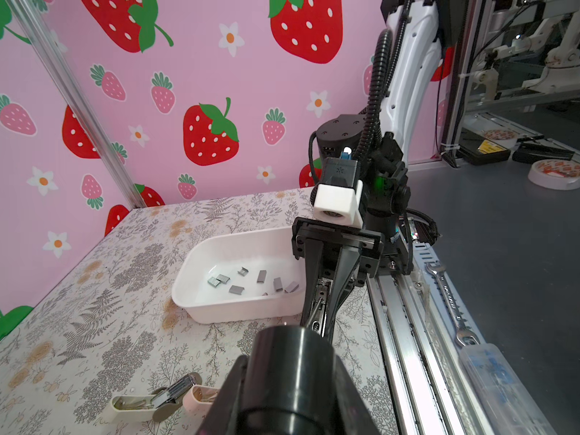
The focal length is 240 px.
> Relative to the point at <471, 367>, how far back does the point at <362, 103> sit in mm? Answer in JSON.
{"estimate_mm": 371}
> Distance of the point at <562, 69> from the lens in mm? Answer in JSON.
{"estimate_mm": 929}
> Out of the point at <378, 236> and the point at <295, 103>, which is closer in? Answer in JSON.
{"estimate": "point at <378, 236>"}
> Depth estimate for the point at <458, 343>, please. Give it in mm. Answer in JSON.
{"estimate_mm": 322}
> How far is the point at <5, 62> from where the picture was taken in mm? Answer in JSON.
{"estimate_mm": 562}
> Estimate how far the point at <378, 236> lies from the point at <5, 62> in the physical scene. Give it in mm. Answer in JSON.
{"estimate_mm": 873}
